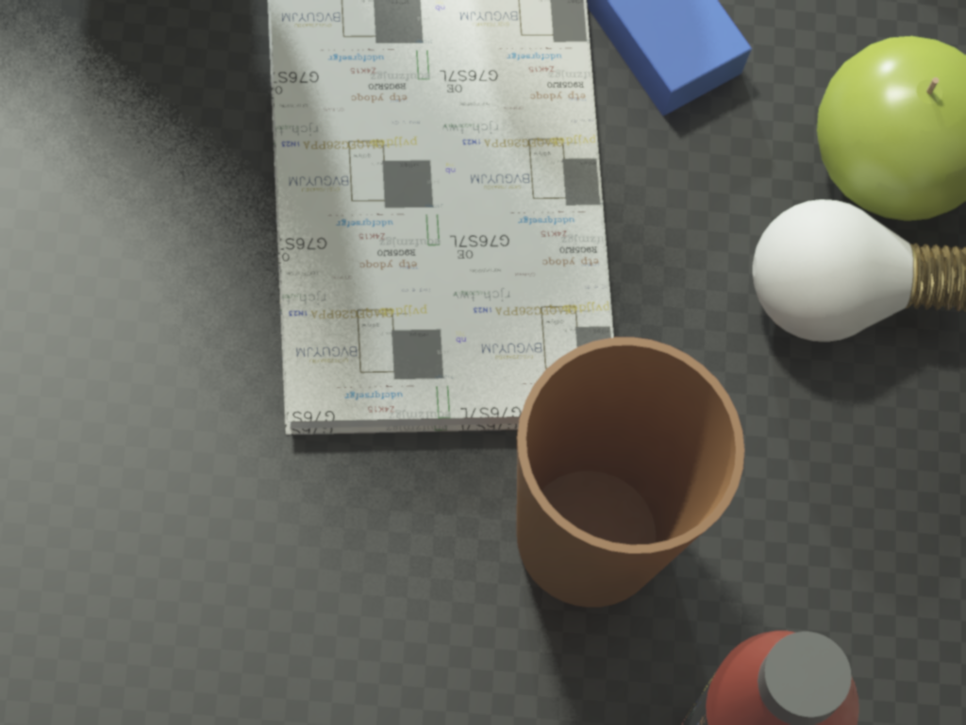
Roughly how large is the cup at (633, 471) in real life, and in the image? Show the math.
Actual size ~ 8.0 cm
Edge pixels: (517, 470), (740, 473)
Size in the image = sqrt((740 - 517)**2 + (473 - 470)**2) = 223 px
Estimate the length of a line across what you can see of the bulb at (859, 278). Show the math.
Actual size ~ 4.7 cm
Edge pixels: (859, 210), (859, 330)
Size in the image = 330 - 210 = 120 px
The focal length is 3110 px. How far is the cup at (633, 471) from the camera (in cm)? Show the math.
Distance from the camera = focal length * actual size / size in the image = 3110 * 8.0 / 223 = 111.6 cm
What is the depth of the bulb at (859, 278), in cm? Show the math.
Distance from the camera = focal length * actual size / size in the image = 3110 * 4.7 / 120 = 121.8 cm
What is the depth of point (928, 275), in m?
1.218
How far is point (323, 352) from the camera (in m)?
1.202
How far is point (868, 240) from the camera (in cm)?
120.3
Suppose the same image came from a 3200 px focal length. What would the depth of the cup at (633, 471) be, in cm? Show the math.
Distance from the camera = focal length * actual size / size in the image = 3200 * 8.0 / 223 = 114.8 cm
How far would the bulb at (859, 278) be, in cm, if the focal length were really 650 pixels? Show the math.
Distance from the camera = focal length * actual size / size in the image = 650 * 4.7 / 120 = 25.5 cm
